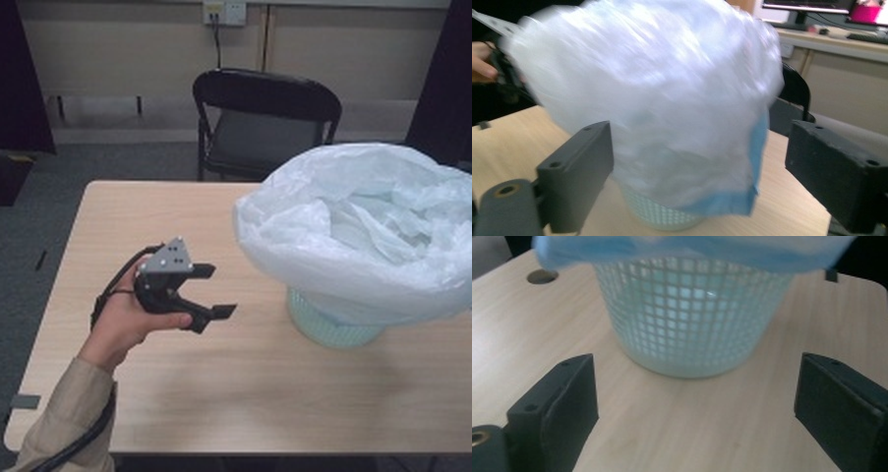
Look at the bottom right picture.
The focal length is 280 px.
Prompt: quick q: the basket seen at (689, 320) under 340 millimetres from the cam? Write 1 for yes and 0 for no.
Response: 1

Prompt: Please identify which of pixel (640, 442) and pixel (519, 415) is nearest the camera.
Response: pixel (519, 415)

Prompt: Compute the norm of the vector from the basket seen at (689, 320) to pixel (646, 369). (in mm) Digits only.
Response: 101

